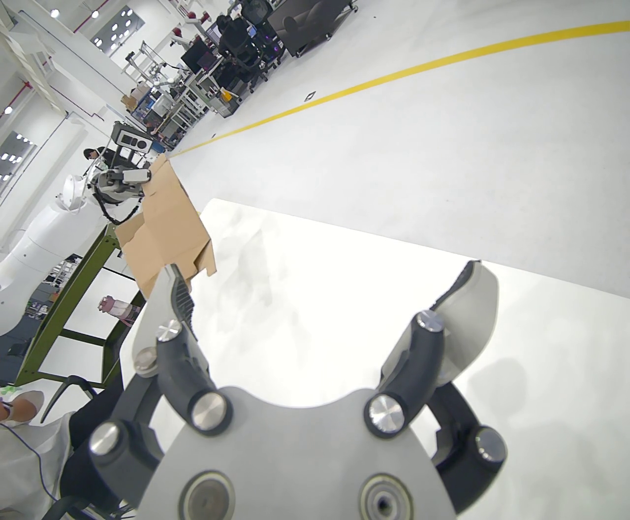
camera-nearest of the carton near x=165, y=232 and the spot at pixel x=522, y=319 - The spot at pixel x=522, y=319.
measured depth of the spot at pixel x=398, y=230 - 103.9 cm.
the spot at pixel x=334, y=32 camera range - 281.7 cm.
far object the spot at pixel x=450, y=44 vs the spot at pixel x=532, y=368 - The spot at pixel x=450, y=44.
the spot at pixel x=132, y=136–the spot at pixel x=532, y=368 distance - 67.3 cm.
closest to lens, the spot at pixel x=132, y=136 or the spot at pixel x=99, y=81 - The spot at pixel x=132, y=136.
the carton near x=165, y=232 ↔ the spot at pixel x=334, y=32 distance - 364.9 cm.
